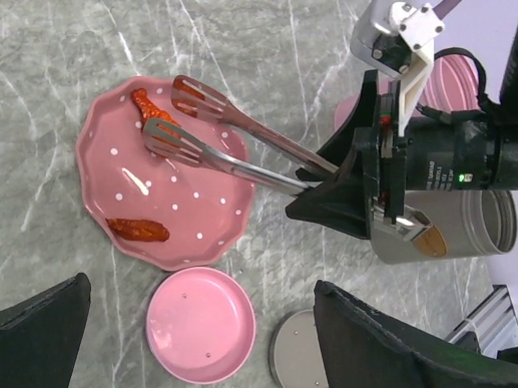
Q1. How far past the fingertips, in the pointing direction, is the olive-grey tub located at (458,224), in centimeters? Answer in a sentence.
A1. Counting only the direction the gripper points, the olive-grey tub located at (458,224) is ahead of the jaw tips by 24.4 centimeters.

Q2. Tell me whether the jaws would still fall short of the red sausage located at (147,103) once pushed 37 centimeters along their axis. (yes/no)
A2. no

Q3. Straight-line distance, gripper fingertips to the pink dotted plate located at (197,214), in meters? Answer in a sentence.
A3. The separation between the fingertips and the pink dotted plate located at (197,214) measures 0.273 meters.

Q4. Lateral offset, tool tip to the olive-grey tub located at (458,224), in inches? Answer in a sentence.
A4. To line the gripper up with the olive-grey tub located at (458,224), it needs to move 11.8 inches right.

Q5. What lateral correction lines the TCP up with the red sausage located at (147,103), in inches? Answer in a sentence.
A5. I need to move sideways to line up with the red sausage located at (147,103), and the move is 2.6 inches left.

